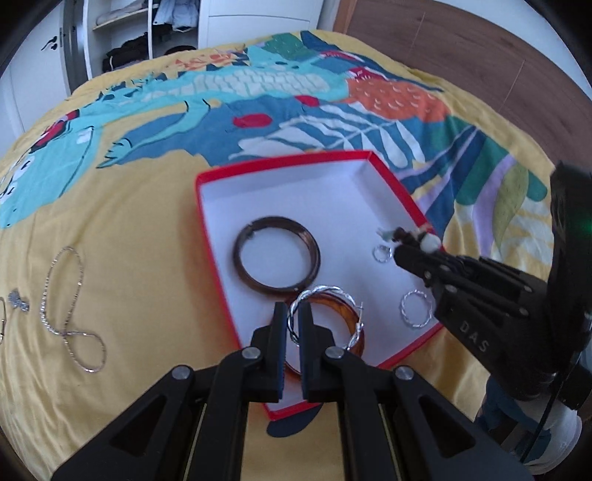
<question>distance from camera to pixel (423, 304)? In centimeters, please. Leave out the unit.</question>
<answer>19.5</answer>
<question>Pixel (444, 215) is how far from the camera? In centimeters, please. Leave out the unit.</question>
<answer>24.9</answer>
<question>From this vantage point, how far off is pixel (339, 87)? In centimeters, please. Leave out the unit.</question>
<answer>43.5</answer>
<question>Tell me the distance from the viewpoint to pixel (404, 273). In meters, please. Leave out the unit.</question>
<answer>0.209</answer>
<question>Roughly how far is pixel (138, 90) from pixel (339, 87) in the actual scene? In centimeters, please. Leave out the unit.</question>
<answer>51.2</answer>
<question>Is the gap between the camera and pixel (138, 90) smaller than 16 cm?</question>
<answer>Nope</answer>
